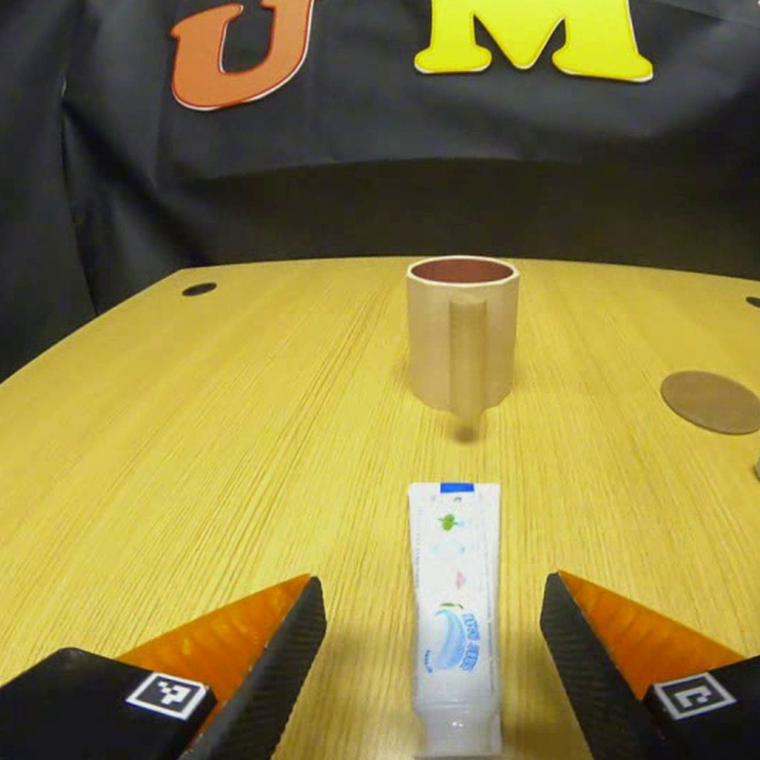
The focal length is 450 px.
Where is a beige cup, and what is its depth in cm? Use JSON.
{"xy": [480, 370], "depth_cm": 26.7}
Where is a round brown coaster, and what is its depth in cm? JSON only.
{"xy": [708, 398], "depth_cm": 32.2}
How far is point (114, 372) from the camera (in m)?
0.371
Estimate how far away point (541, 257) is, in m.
0.629
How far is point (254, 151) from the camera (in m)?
0.546
